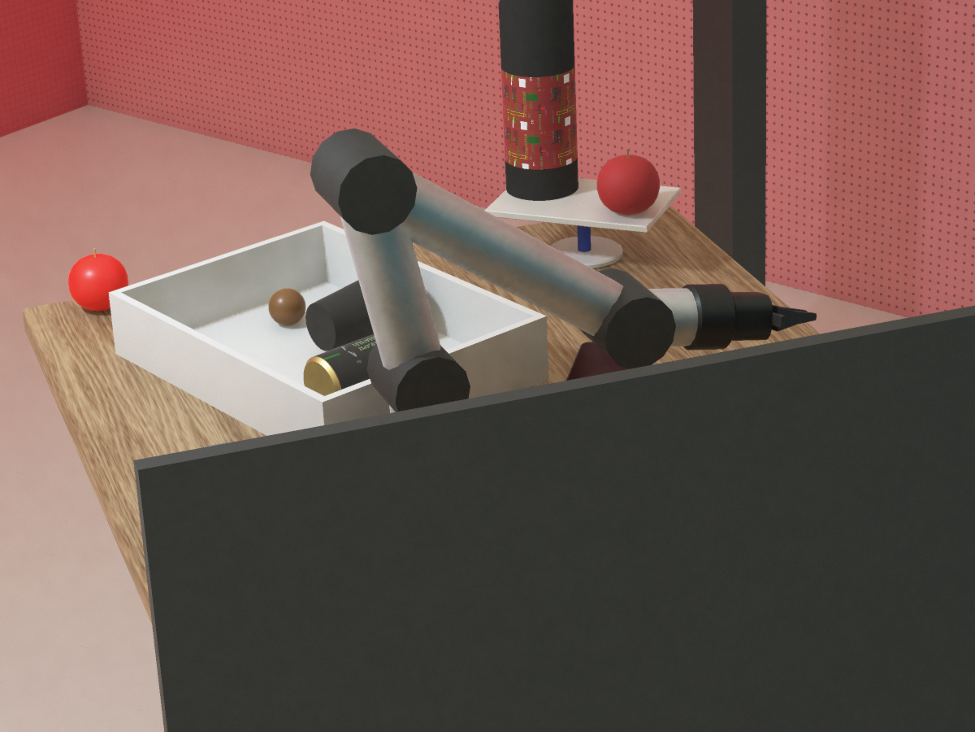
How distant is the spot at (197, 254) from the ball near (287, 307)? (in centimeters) about 282 centimetres
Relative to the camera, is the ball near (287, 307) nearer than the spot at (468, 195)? yes
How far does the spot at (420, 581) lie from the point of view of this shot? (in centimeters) about 231 centimetres
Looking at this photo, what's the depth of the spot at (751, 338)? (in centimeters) about 259 centimetres
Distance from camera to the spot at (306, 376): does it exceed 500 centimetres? no
